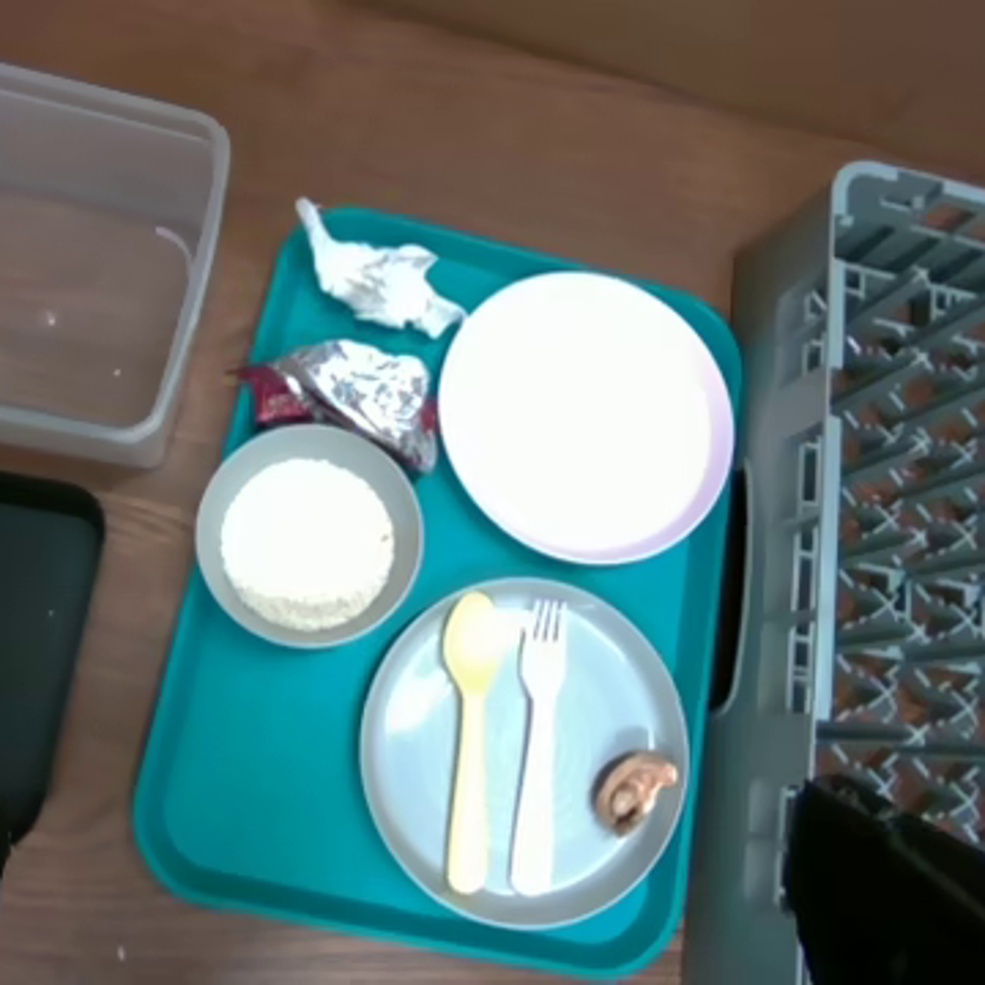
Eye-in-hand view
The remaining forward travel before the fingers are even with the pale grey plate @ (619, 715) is 33.5 cm.
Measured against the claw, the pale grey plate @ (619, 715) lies right.
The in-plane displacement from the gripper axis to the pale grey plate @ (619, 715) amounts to 12.7 cm right and 26.9 cm down.
